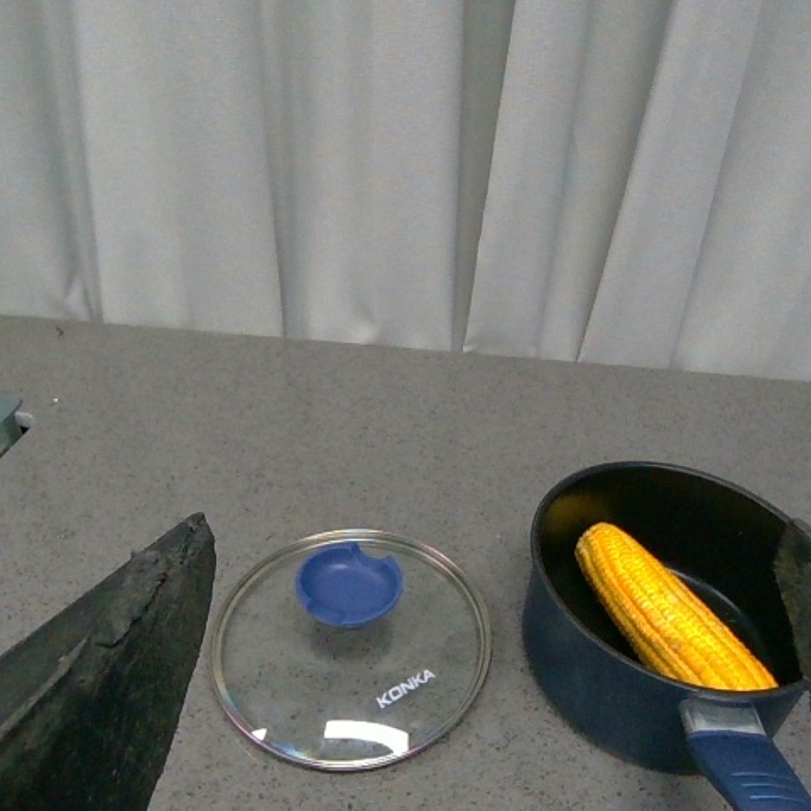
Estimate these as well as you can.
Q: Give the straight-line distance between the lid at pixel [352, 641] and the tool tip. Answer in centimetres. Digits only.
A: 33.5
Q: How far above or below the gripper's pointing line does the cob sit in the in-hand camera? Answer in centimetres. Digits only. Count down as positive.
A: 21.4
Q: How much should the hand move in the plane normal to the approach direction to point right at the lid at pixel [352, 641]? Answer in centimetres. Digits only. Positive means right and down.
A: [-5.6, 25.7]
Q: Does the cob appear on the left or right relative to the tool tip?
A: right
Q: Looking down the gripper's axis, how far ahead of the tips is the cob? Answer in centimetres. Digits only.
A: 17.2
